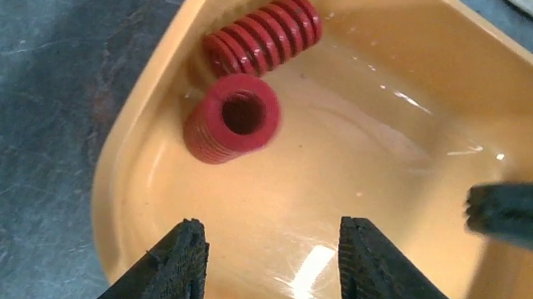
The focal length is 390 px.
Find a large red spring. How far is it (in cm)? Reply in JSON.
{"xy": [266, 37], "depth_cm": 17.4}
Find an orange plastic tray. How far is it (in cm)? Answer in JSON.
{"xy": [416, 104], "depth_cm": 23.4}
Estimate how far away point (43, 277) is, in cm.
15.8
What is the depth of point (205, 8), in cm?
14.5
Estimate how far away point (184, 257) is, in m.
0.082
